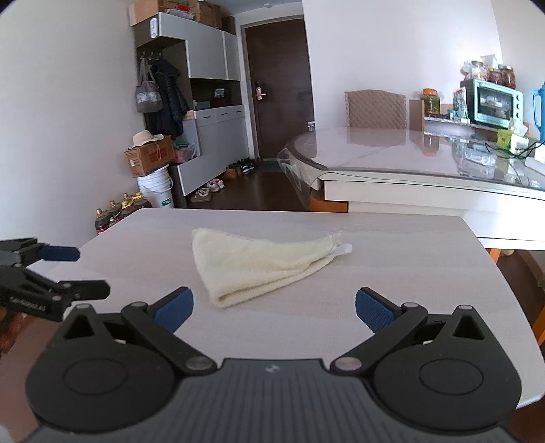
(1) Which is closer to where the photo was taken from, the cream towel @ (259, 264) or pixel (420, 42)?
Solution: The cream towel @ (259, 264).
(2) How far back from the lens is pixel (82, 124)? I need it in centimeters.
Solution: 143.3 cm.
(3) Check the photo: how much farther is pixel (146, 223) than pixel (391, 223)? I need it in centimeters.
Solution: 11.7 cm.
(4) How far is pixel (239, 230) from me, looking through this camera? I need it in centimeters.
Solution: 46.0 cm.
